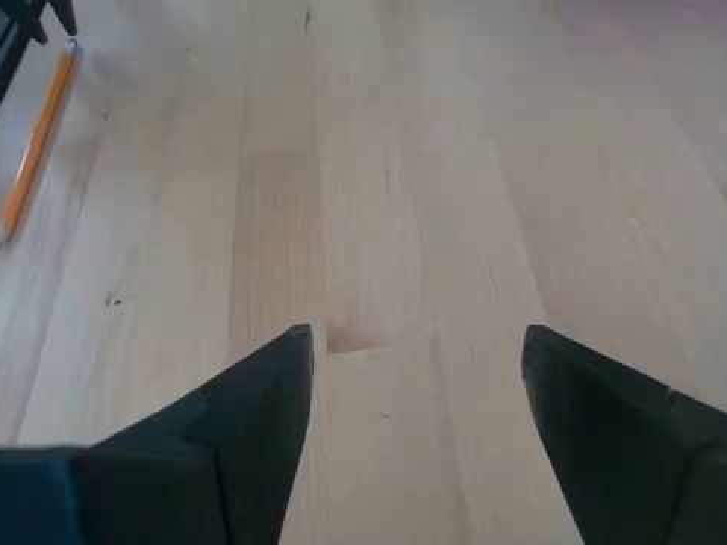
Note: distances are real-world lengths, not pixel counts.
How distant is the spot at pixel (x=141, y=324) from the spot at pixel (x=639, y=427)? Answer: 22.4 centimetres
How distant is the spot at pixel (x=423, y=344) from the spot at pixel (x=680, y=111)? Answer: 18.3 centimetres
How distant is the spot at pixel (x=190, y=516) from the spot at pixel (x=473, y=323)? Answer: 16.9 centimetres
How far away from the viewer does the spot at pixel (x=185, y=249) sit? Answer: 25.7 centimetres
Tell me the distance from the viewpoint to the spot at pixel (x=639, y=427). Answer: 6.6 centimetres
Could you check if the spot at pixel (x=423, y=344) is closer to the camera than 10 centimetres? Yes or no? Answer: no
